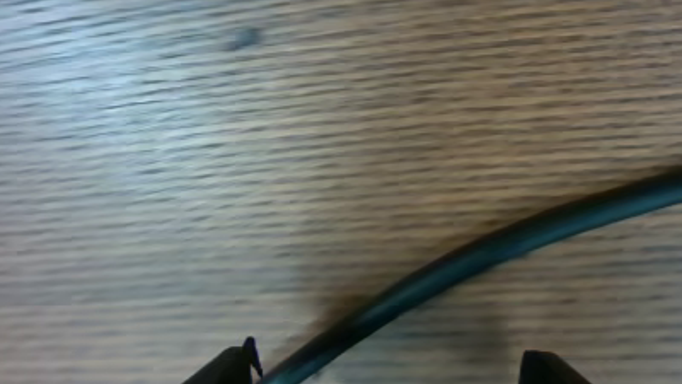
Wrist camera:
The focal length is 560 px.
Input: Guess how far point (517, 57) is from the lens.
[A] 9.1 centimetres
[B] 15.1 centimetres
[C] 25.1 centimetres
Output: A
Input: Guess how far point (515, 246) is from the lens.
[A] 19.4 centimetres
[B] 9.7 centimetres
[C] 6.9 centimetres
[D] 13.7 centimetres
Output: B
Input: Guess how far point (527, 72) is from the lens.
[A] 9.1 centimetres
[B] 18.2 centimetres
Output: A
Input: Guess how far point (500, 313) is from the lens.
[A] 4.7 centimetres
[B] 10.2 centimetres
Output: B
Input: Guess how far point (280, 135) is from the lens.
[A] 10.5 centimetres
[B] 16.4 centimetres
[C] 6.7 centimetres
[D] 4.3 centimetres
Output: A
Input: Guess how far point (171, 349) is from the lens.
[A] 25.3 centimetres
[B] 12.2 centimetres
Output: B
